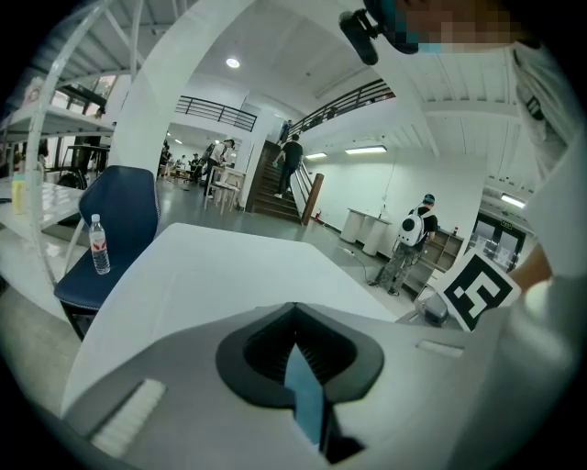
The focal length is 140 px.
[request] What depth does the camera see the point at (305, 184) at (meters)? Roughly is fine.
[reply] 3.34 meters
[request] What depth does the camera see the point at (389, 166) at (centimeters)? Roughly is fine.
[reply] 258 centimeters
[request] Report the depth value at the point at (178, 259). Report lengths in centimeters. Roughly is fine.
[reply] 26 centimeters
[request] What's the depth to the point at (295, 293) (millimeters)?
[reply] 297 millimeters
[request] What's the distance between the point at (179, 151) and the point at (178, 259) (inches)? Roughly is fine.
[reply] 234 inches
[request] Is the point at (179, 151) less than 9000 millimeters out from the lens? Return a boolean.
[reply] True
